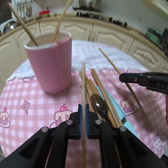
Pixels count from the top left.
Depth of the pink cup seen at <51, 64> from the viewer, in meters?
about 0.11 m
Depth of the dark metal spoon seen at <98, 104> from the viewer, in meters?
about 0.15 m
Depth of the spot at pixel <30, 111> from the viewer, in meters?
about 0.13 m
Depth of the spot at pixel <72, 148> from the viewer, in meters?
about 0.10 m
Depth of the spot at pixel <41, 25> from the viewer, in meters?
about 0.78 m
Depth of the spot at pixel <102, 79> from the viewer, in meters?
about 0.20 m
